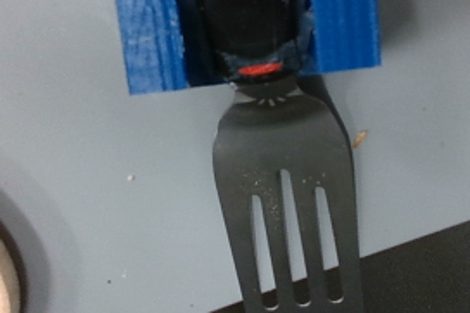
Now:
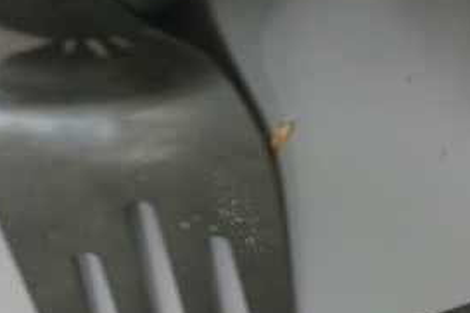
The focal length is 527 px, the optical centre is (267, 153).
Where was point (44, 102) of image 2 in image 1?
[251, 123]
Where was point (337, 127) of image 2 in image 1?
[387, 131]
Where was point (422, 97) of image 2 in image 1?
[429, 117]
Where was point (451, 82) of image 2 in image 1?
[444, 109]
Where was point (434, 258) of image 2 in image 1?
[437, 198]
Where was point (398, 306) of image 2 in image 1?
[418, 224]
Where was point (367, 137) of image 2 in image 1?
[402, 136]
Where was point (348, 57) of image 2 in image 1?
[393, 99]
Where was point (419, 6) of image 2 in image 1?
[427, 75]
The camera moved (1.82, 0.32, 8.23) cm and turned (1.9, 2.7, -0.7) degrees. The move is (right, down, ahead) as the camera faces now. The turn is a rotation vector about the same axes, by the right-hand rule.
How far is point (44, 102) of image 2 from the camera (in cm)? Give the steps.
In image 1: (251, 123)
Lens distortion: small
Without the rotation = (251, 123) rotated by (-1.9, -2.7, 0.7) degrees = (226, 140)
Shift in x = 226 - 44 = 182 px
Pixels from centre = 226 - 267 = -41 px
Depth = (focal length * move right - pixels from centre * move ahead) / shift = (527 * 1.82 - (-41) * 8.23) / 182 = (959.14 - (-337.43)) / 182 = 1296.57 / 182 = 7.1 cm
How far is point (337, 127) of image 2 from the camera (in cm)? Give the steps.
In image 1: (387, 131)
Lens distortion: small
Without the rotation = (387, 131) rotated by (-1.9, -2.7, 0.7) degrees = (361, 150)
Shift in x = 361 - 337 = 24 px
Pixels from centre = 361 - 267 = 94 px
Depth = (focal length * move right - pixels from centre * move ahead) / shift = (527 * 1.82 - 94 * 8.23) / 24 = (959.14 - 773.62) / 24 = 185.52 / 24 = 7.7 cm
